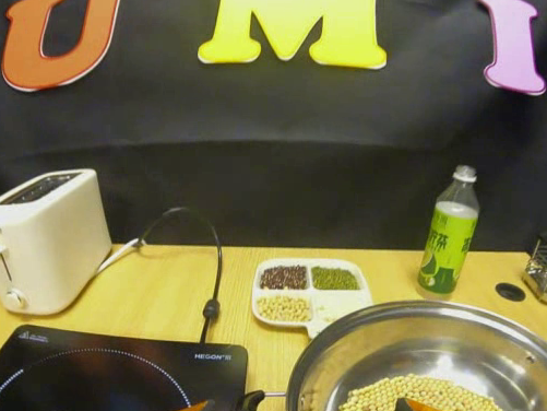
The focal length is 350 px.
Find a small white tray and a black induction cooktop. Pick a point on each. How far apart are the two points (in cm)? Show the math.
Small white tray: at (332, 303), depth: about 42.7 cm
Black induction cooktop: at (74, 387), depth: about 22.1 cm
Offset across the image: about 22.8 cm
Depth offset = 42.7 - 22.1 = 20.6 cm
Distance = sqrt(offset across the image^2 + depth offset^2) = sqrt(22.8^2 + 20.6^2) = 30.7 cm
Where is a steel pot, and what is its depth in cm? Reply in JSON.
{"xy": [448, 341], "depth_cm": 31.6}
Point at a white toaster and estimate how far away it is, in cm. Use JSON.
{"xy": [40, 226], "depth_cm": 31.0}
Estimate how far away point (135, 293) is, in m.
0.427
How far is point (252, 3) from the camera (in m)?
0.455
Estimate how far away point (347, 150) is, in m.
0.623
